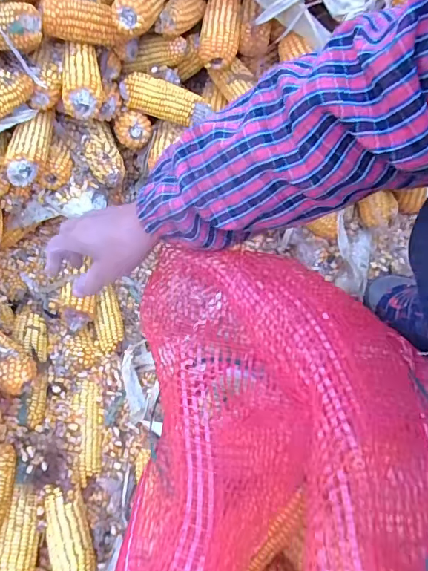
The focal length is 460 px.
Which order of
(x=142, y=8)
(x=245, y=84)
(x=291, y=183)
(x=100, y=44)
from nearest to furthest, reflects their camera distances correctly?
(x=291, y=183), (x=142, y=8), (x=100, y=44), (x=245, y=84)

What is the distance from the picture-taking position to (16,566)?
507 mm

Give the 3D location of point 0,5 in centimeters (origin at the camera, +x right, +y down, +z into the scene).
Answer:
(-23.3, -30.6, 44.5)

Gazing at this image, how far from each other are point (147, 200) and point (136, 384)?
0.33 metres

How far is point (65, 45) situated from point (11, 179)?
0.19 metres

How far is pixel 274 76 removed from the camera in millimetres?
316

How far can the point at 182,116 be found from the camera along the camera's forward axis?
589 mm

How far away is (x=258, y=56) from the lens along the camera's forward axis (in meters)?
0.61

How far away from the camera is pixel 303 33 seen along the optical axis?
1.901 ft

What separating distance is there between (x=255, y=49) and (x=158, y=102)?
149 millimetres

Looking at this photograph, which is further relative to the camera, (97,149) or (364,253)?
(364,253)

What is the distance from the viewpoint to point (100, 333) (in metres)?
0.64

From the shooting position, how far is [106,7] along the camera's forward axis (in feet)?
1.70

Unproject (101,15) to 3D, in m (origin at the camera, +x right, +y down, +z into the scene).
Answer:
(-0.138, -0.330, 0.515)

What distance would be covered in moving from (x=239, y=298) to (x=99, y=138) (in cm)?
36.9

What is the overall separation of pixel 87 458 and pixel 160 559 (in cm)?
34.2

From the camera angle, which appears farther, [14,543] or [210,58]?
[210,58]

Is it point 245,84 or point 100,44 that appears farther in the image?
point 245,84

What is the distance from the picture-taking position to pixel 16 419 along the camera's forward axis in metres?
0.55

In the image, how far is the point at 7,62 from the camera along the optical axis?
19.19 inches

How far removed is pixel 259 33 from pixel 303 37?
5.9 centimetres

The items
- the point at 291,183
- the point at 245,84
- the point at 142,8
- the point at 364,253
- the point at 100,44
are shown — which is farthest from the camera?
the point at 364,253

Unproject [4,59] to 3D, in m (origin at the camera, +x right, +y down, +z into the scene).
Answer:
(-0.248, -0.268, 0.488)
